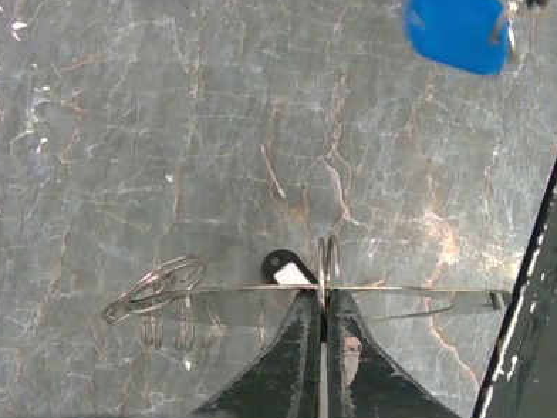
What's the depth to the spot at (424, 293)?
Maybe 352 millimetres.
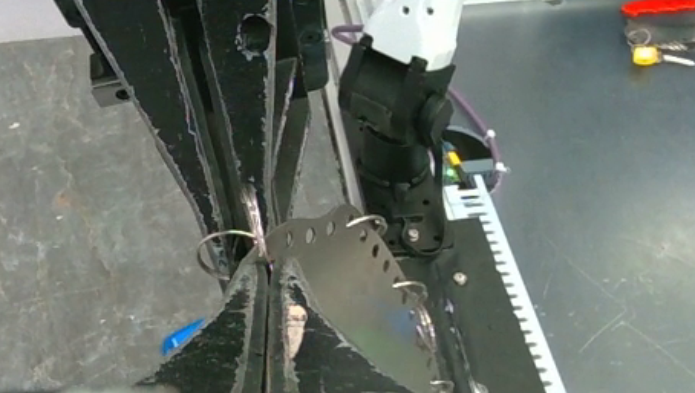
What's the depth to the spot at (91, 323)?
Maybe 523 millimetres.
